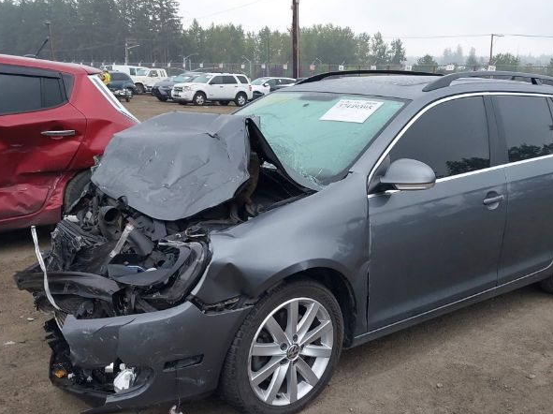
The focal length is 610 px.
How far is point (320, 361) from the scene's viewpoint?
324 centimetres

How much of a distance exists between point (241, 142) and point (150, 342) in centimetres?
118

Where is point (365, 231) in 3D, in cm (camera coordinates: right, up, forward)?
(48, -13, 327)

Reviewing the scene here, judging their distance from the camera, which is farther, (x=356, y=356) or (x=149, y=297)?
(x=356, y=356)

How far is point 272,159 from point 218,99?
3035 cm

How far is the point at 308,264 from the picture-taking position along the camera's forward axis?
9.90 ft

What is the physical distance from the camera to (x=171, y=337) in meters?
2.70

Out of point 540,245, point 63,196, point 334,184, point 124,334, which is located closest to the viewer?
point 124,334

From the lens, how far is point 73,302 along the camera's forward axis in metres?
3.05

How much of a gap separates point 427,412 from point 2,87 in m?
4.56

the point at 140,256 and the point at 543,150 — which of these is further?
the point at 543,150

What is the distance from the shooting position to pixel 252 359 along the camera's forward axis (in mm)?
2998

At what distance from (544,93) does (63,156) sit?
4129mm

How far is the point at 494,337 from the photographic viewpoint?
413 cm

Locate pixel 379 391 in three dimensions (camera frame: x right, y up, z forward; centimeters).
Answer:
(58, -104, 341)

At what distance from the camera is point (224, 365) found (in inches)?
114

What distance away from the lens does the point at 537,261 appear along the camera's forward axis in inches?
173

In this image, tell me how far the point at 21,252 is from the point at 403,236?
3.98 m

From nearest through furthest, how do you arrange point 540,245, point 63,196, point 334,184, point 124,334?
point 124,334
point 334,184
point 540,245
point 63,196

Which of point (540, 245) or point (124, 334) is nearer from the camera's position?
point (124, 334)

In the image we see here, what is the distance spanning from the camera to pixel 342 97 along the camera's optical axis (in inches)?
159

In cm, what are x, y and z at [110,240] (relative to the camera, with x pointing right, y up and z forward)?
(-93, -19, 350)

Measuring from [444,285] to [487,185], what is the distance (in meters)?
0.69
